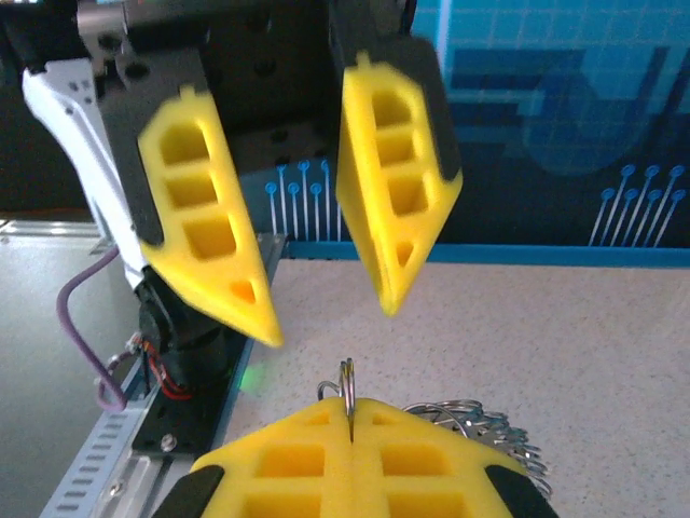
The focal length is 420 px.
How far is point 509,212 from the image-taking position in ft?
2.271

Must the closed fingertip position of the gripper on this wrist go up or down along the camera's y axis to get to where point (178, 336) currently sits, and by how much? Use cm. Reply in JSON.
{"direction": "down", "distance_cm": 2.8}

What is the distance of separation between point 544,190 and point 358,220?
2.091 feet

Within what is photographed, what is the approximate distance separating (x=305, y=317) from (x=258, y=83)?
1.438ft

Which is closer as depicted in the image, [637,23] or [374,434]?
[374,434]

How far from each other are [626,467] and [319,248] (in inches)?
19.76

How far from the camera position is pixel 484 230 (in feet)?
2.338

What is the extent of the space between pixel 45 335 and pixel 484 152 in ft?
2.134

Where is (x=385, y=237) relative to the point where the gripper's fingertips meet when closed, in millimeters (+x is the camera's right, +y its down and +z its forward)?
(8, -41, 14)

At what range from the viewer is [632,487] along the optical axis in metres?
0.362

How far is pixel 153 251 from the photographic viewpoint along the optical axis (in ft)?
0.322

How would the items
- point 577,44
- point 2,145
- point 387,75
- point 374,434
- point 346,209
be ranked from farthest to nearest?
point 2,145 > point 577,44 > point 346,209 > point 387,75 > point 374,434

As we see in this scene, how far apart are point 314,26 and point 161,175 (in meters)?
0.060

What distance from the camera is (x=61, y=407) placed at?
0.430 metres

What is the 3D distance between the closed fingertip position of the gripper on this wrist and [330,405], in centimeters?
1.0

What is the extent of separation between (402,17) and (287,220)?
60.0 centimetres

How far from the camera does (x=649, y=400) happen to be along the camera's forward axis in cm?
43.8

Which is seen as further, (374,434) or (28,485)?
(28,485)

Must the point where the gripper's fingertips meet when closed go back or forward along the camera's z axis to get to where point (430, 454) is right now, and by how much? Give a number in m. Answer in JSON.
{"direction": "back", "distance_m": 0.022}

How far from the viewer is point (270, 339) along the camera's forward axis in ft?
0.336

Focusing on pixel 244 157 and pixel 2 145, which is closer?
pixel 244 157

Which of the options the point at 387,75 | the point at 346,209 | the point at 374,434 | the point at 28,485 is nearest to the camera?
the point at 374,434

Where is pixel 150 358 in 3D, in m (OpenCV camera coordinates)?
(-0.194, 0.094, 0.415)

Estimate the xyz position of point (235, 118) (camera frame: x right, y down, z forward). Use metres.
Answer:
(-0.037, -0.048, 0.139)

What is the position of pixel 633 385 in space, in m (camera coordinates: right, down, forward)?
(0.313, 0.133, 0.455)

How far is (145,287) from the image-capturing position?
1.204 ft

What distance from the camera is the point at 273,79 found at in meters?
0.129
